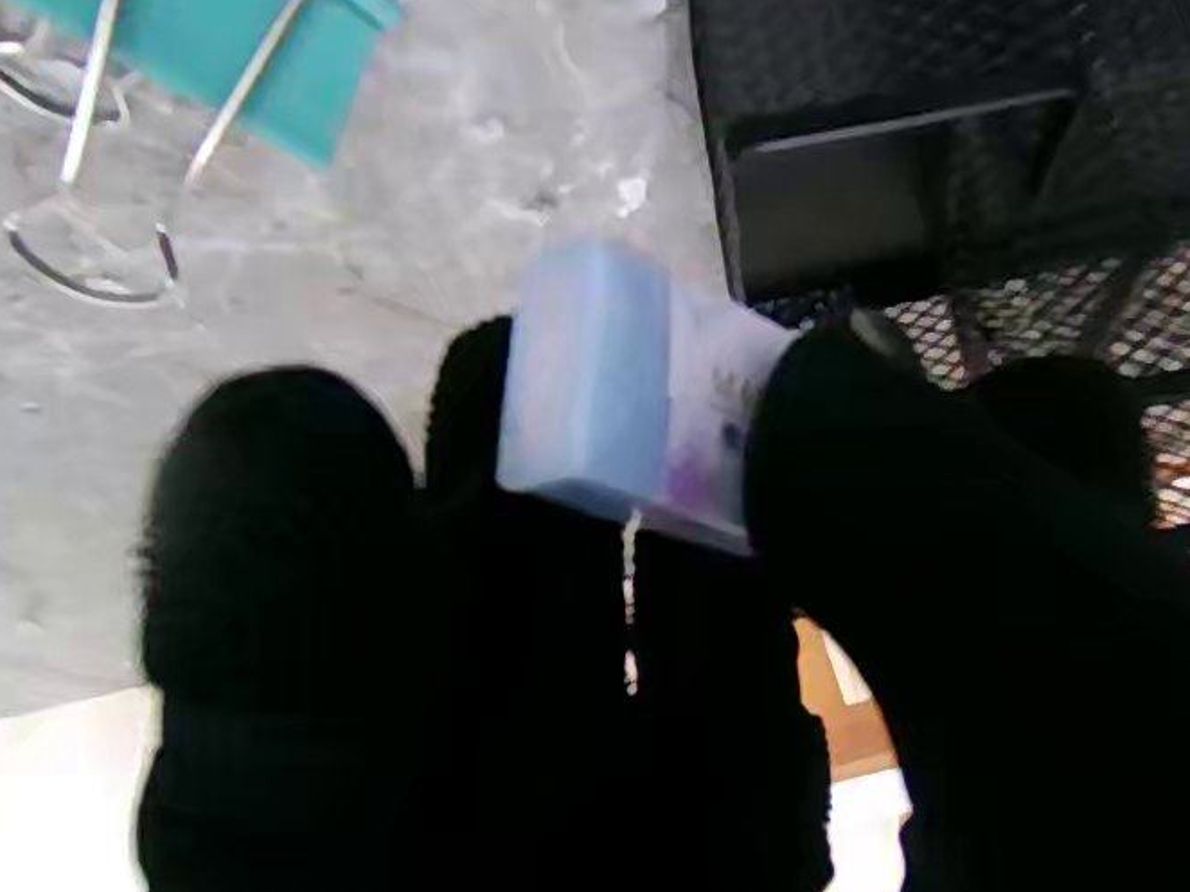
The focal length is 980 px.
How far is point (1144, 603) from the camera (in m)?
0.067
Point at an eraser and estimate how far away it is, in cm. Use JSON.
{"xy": [624, 387], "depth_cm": 8.5}
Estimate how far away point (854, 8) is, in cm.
15.6
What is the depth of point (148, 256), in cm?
19.1
